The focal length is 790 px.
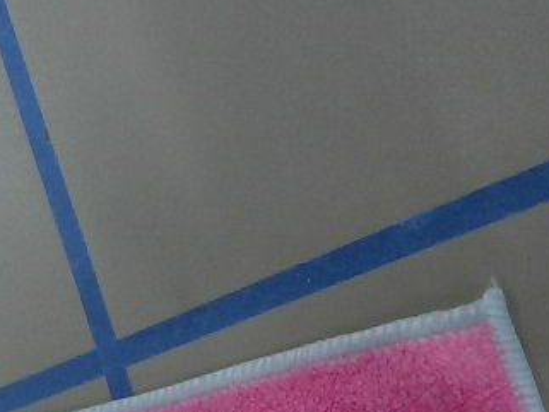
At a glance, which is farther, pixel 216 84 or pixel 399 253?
pixel 216 84

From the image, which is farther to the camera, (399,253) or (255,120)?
(255,120)

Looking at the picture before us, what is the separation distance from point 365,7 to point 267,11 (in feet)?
0.111

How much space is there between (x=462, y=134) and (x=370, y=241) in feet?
0.140

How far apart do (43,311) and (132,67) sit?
9.9cm

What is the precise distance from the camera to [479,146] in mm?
220

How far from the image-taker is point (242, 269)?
259 millimetres

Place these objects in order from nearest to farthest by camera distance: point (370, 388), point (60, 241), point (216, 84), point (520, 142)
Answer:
point (520, 142), point (370, 388), point (216, 84), point (60, 241)

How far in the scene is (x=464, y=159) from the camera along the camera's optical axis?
22.3cm

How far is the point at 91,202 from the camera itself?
0.949 ft

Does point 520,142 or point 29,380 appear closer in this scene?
point 520,142

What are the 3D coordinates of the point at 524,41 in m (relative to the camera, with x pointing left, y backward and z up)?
(-0.069, -0.213, 0.045)

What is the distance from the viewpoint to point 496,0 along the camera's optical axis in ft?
0.709

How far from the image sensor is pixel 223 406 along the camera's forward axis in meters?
0.263

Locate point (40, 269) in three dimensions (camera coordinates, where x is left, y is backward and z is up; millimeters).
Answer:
(88, -302, -24)

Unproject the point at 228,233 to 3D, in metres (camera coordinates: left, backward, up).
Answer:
(0.015, -0.261, -0.009)

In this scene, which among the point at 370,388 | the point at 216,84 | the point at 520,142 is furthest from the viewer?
the point at 216,84

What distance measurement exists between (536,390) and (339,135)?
0.301 feet

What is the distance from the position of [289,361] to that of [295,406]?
1.4 cm

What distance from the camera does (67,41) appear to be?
29.2 cm

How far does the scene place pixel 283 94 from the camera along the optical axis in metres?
0.250

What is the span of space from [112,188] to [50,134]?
36 mm

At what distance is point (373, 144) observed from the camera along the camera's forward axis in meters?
0.236
